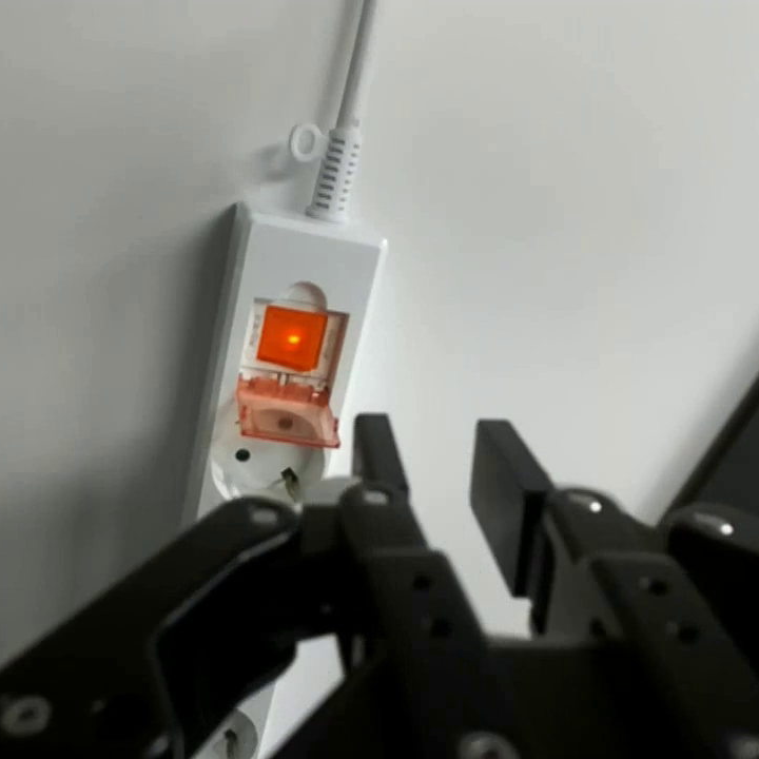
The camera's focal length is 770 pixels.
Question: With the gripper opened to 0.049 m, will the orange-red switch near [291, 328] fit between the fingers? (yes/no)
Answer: Yes

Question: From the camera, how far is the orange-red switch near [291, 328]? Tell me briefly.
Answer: Somewhere near 0.264 m.

